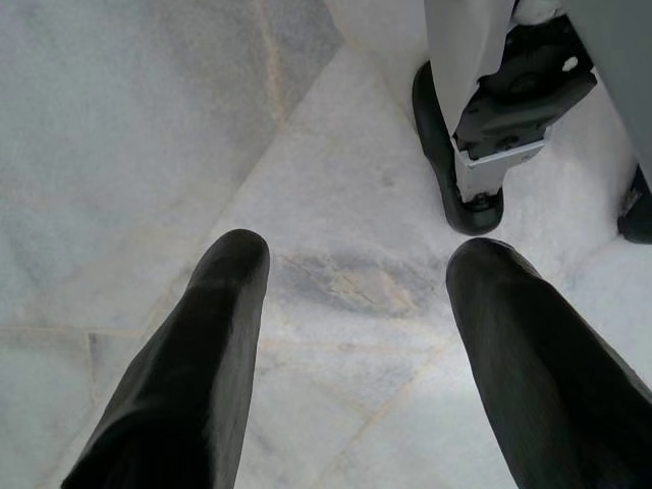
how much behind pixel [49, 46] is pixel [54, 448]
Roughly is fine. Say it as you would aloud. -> fourteen centimetres
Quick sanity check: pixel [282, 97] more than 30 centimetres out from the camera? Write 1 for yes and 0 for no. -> 1
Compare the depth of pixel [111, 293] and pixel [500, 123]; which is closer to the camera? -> pixel [500, 123]
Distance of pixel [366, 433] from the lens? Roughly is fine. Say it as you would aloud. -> fifty-eight centimetres
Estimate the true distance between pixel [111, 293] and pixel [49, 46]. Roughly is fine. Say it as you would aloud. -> thirty centimetres
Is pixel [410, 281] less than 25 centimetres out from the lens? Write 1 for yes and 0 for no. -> 0
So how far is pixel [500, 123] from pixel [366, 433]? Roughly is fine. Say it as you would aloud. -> forty-nine centimetres
